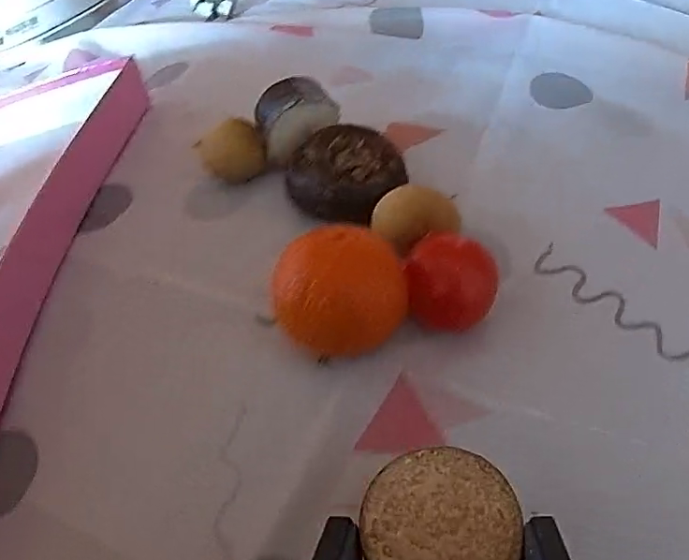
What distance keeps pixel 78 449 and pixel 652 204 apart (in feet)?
0.738

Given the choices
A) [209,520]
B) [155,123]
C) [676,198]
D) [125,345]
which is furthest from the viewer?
[155,123]

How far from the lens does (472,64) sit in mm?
275

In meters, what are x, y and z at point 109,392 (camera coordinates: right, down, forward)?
(-0.076, 0.033, 0.172)

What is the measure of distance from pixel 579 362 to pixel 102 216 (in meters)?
0.196

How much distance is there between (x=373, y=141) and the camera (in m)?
0.211

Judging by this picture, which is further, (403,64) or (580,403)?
(403,64)

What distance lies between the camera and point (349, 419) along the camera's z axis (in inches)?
6.20

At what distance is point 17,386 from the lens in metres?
0.178

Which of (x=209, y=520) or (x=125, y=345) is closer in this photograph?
(x=209, y=520)

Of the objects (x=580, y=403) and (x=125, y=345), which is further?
(x=125, y=345)

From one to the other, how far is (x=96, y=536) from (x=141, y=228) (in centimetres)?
12.4

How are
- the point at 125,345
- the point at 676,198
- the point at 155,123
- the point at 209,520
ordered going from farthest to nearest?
the point at 155,123
the point at 676,198
the point at 125,345
the point at 209,520

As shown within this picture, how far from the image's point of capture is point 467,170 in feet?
0.744

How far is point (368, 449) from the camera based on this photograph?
15.1cm

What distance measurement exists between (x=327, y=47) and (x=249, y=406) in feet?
0.690

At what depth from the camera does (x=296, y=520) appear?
0.455ft

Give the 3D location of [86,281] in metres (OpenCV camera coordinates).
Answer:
(-0.100, -0.003, 0.208)

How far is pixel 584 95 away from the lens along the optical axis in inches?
9.86

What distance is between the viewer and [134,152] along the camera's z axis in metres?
0.263

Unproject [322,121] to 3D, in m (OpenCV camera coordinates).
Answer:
(-0.010, -0.062, 0.220)

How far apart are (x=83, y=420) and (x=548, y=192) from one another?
7.31 inches

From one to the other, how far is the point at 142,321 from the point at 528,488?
0.445 ft
